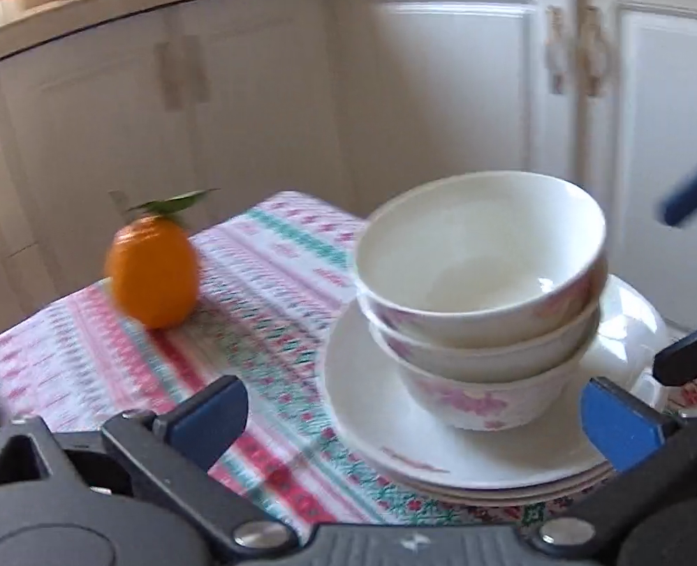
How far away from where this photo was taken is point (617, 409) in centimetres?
11.2

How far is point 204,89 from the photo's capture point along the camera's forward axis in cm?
101.3

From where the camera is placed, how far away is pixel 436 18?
34.26 inches

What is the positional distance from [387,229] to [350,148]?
108.5cm

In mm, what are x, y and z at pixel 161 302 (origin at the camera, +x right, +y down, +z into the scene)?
(-140, 15, 371)

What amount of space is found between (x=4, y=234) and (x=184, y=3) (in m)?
0.58

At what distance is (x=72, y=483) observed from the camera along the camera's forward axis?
0.07m

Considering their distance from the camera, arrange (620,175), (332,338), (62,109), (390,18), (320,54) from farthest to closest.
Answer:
(320,54) → (390,18) → (62,109) → (620,175) → (332,338)

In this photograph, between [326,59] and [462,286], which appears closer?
[462,286]

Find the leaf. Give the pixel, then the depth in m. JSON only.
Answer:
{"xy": [174, 204], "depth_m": 0.379}

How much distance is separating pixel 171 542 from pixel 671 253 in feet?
2.81

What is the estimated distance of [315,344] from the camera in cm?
35.2

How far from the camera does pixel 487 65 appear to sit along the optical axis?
0.83m

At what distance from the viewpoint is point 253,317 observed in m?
0.39

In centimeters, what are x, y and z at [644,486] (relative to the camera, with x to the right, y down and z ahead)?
(4.4, 3.2, 6.6)

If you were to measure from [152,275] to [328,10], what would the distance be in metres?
0.98

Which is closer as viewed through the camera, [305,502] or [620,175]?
[305,502]

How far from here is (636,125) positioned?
26.48 inches
